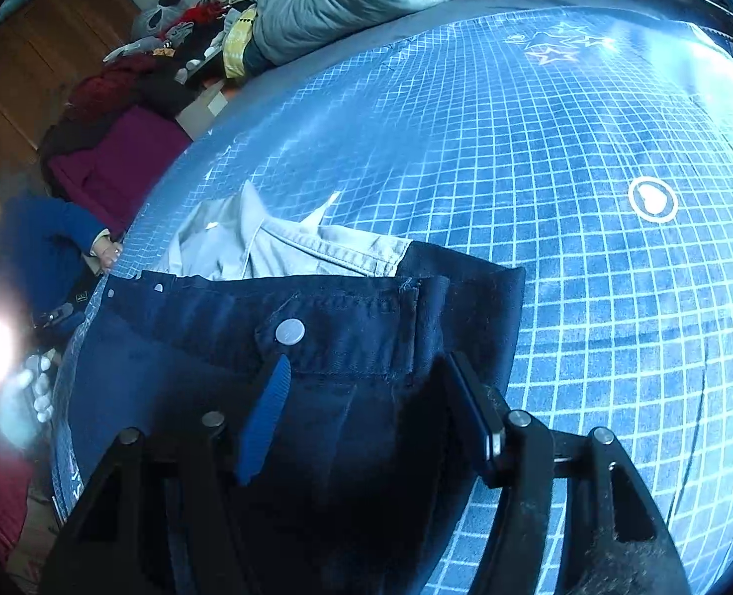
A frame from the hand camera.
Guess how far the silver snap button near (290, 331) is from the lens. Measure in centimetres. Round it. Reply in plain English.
The silver snap button near (290, 331) lies at roughly 15 centimeters from the camera.
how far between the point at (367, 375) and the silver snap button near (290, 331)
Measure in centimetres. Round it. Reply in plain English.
The distance from the point at (367, 375) to the silver snap button near (290, 331) is 5 centimeters.
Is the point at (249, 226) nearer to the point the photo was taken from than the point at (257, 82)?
yes
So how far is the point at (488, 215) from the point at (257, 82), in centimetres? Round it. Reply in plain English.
From the point at (488, 215) to the point at (257, 82) it is 98 centimeters.
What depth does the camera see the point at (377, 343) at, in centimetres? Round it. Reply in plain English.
From the lens, the point at (377, 343) is about 13 centimeters away.
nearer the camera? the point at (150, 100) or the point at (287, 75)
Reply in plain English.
In this photo, of the point at (150, 100) and the point at (287, 75), the one closer to the camera is the point at (287, 75).
